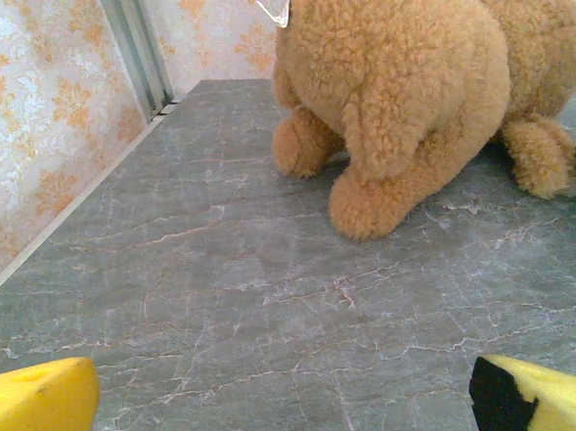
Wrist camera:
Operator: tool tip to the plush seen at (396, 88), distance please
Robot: 14.6 centimeters.
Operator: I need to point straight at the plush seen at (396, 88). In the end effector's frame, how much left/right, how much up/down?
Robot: 5.4 centimeters right; 5.6 centimeters up.
